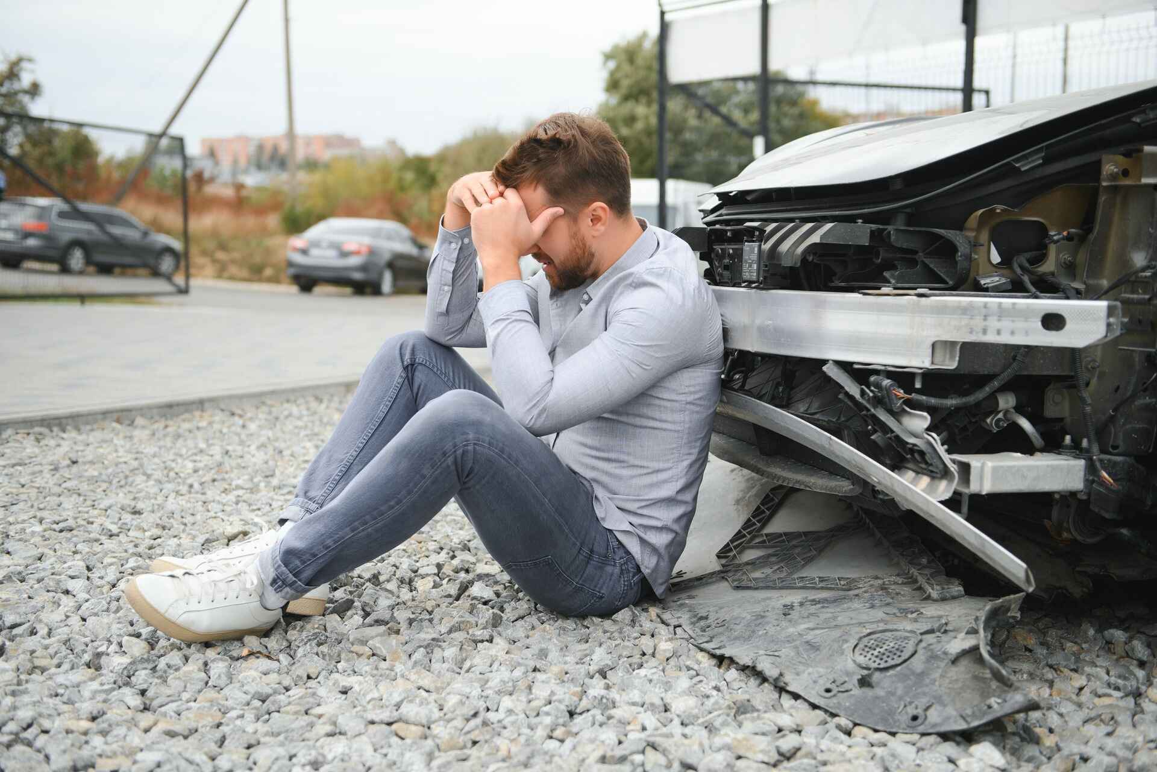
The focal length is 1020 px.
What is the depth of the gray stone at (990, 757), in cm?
212.1
